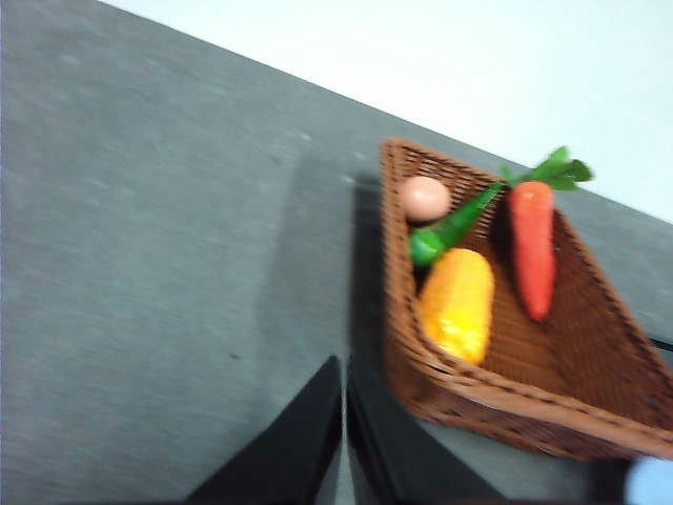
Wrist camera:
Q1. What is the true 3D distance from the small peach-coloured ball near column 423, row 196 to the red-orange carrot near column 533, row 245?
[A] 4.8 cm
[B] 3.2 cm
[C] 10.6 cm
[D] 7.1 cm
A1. C

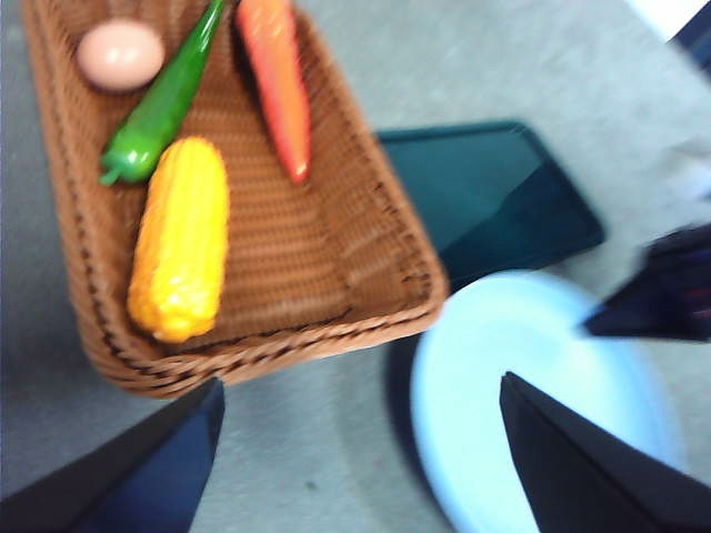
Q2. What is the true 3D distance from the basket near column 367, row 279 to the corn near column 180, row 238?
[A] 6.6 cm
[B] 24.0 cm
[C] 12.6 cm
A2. C

